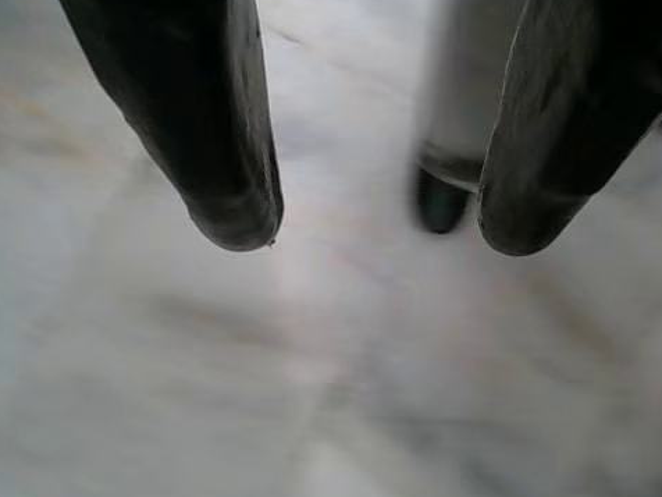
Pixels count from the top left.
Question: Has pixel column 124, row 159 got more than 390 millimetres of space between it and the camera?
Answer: Yes

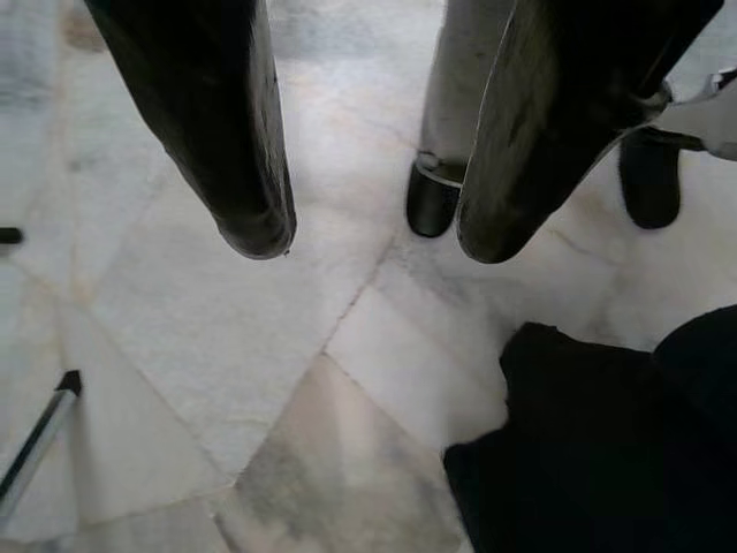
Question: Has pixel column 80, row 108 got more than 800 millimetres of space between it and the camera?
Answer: No

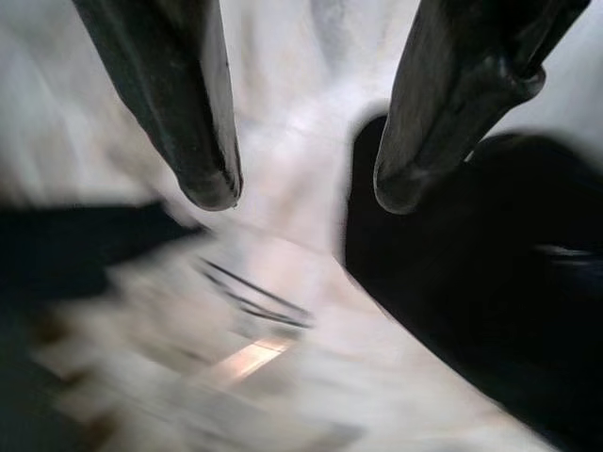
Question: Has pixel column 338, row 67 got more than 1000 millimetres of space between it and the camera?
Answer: No

